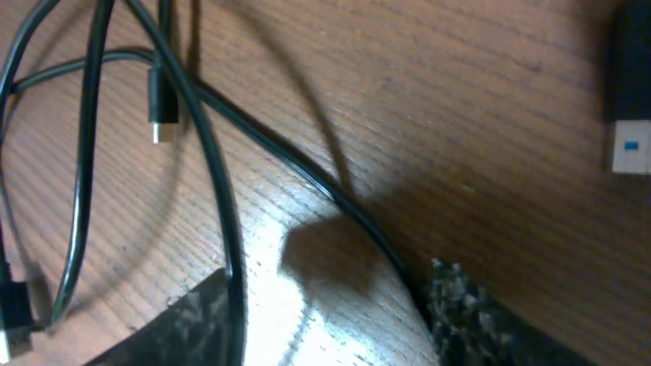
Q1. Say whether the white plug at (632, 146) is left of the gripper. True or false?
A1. false

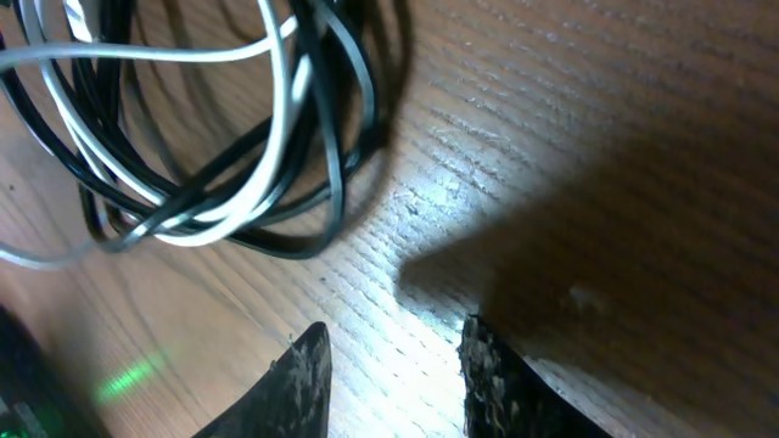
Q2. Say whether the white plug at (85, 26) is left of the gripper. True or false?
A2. true

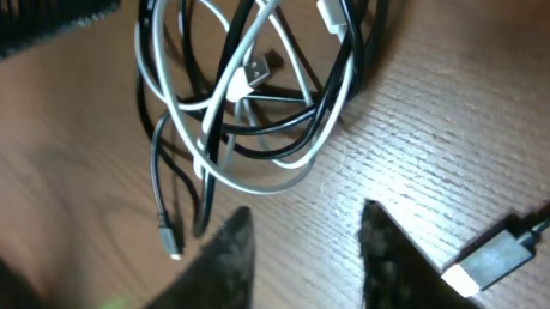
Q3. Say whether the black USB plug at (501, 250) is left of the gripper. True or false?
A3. false

